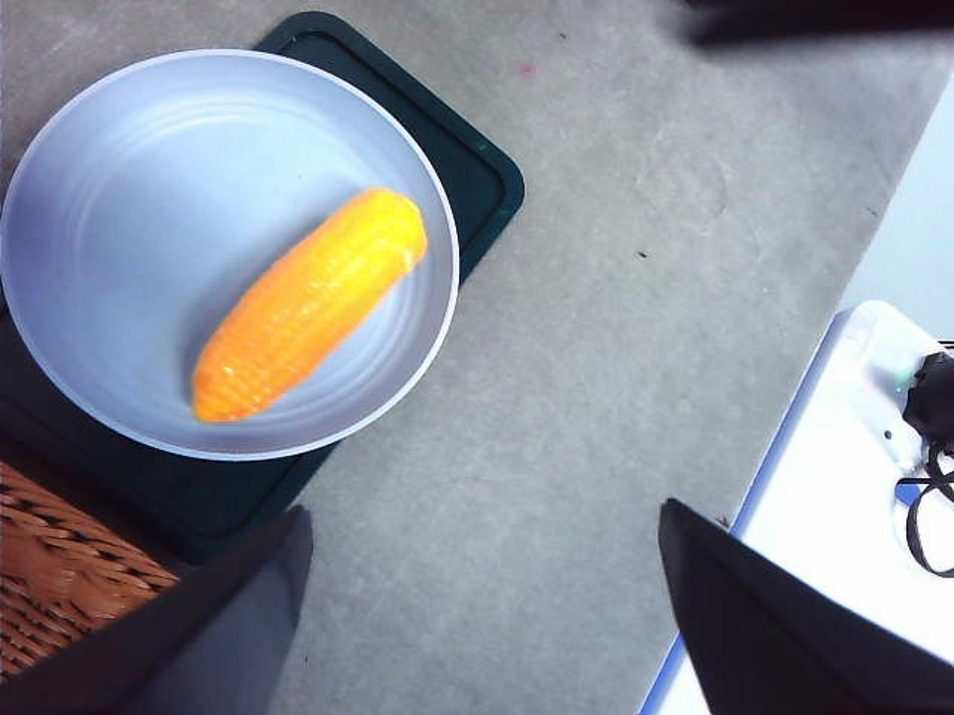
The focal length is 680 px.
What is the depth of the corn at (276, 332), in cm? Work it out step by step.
Actual size ≈ 14.2 cm
Opposite edges: (194, 413), (412, 201)
Size in the image = √((412 − 194)² + (413 − 201)²) = 304 px
Depth = focal length × actual size ÷ size in the image = 680 × 14.2 ÷ 304 = 31.8 cm
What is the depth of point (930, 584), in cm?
41.5
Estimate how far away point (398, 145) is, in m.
0.352
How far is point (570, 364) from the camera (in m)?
0.388
